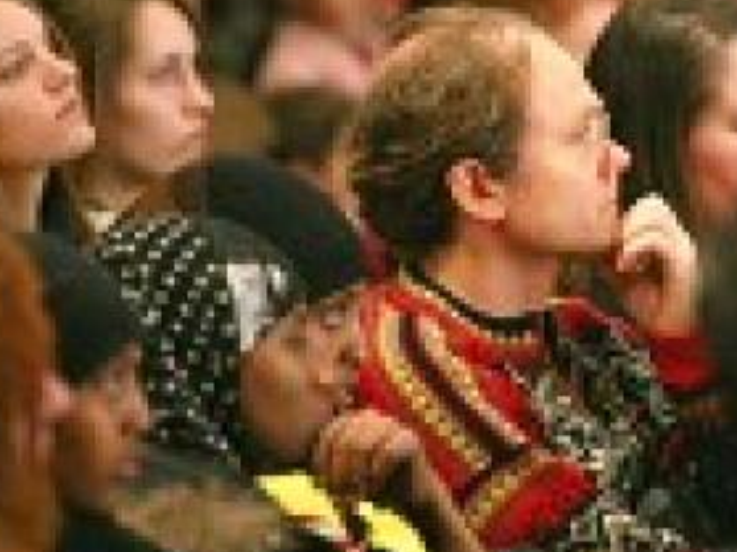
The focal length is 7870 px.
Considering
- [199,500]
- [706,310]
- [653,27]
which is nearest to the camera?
[706,310]

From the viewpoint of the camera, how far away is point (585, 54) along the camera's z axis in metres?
12.7

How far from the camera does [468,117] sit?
10.3 m

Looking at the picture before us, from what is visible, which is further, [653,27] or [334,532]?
[653,27]

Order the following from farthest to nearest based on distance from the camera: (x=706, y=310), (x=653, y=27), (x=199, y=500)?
(x=653, y=27), (x=199, y=500), (x=706, y=310)

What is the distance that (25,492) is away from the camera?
7914 mm

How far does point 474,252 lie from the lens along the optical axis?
10.2 m

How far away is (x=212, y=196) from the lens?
37.0 ft

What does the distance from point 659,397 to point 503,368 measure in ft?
1.01

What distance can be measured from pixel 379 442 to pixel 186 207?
1.92 m

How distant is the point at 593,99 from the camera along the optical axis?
1044cm

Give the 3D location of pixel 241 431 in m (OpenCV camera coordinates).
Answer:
(-0.16, 0.20, 10.18)

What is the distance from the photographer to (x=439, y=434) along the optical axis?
9756 millimetres

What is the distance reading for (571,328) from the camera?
10344mm

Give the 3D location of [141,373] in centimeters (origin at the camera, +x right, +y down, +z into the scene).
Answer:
(-29, 12, 1001)

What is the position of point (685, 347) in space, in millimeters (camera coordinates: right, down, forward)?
(413, 93, 10248)

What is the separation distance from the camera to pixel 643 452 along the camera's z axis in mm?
10066

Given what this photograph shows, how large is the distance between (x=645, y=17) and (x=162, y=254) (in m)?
1.13

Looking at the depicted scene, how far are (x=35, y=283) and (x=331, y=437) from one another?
1.45 meters

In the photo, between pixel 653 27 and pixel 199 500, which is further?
pixel 653 27

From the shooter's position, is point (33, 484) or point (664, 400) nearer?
point (33, 484)

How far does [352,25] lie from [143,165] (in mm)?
4498

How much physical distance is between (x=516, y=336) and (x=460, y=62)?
0.48 meters
